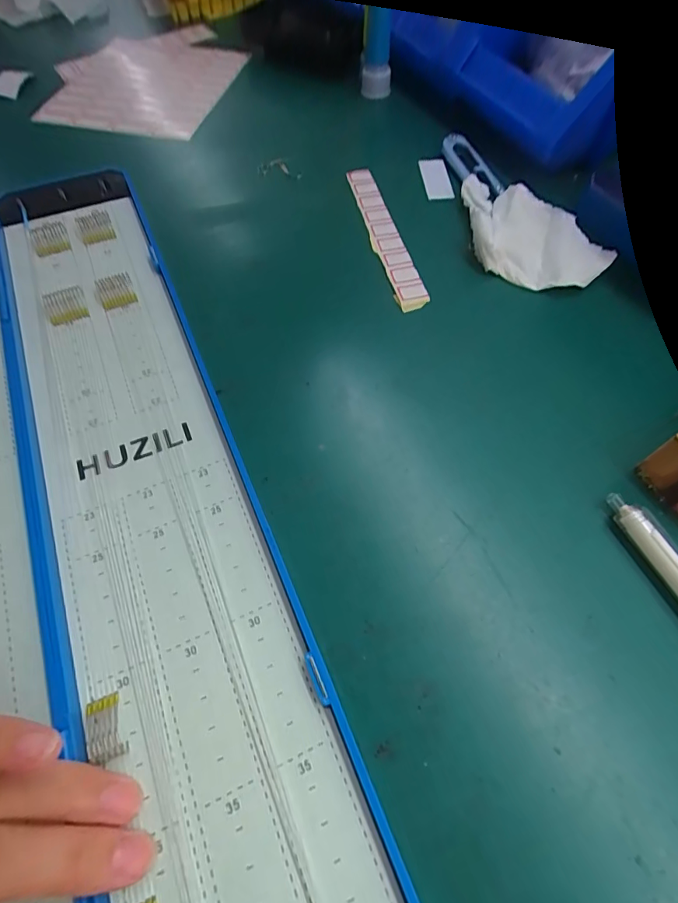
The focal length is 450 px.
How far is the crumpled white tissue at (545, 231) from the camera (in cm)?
27.1
